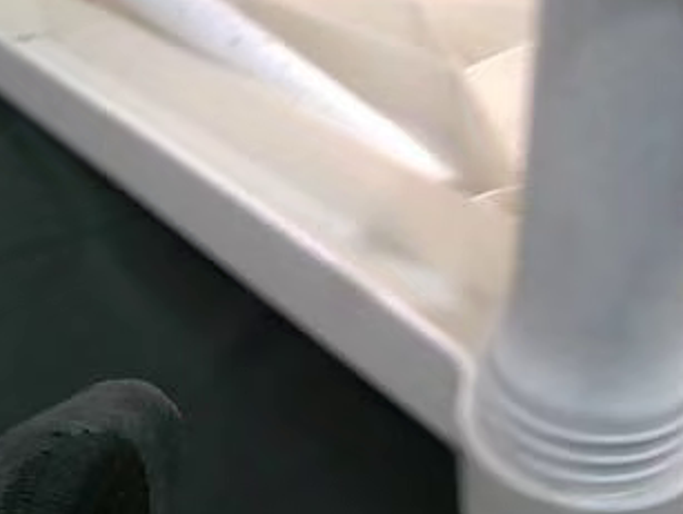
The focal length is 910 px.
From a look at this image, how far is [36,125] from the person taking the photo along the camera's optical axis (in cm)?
37.8

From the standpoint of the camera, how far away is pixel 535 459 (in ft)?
0.512

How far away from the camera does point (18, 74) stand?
363 millimetres

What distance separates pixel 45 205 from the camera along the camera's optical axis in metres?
0.324

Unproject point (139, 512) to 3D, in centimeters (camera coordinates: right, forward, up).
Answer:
(-1.9, 8.6, -2.4)

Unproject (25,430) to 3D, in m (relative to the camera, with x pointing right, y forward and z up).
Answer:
(-0.028, 0.083, -0.016)

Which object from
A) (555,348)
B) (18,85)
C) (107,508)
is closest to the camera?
(107,508)

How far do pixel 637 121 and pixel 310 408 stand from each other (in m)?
0.127

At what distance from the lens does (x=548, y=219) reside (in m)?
0.141

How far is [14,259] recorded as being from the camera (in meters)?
0.296

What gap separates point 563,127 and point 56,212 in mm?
230

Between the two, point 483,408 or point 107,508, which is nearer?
point 107,508

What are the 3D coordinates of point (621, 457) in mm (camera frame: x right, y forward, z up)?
(47, 149, -34)

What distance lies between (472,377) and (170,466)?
8.7 centimetres

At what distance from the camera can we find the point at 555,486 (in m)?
0.155

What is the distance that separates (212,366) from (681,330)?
136 millimetres

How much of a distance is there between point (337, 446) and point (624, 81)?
0.122m

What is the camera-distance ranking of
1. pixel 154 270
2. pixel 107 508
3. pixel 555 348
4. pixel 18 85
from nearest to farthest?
pixel 107 508 → pixel 555 348 → pixel 154 270 → pixel 18 85

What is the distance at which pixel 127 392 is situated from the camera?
0.096 metres

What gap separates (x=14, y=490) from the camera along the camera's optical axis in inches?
2.85

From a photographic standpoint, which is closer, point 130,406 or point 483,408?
point 130,406

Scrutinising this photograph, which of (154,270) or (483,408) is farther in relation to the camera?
(154,270)

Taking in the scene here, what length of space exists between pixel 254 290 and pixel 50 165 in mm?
126
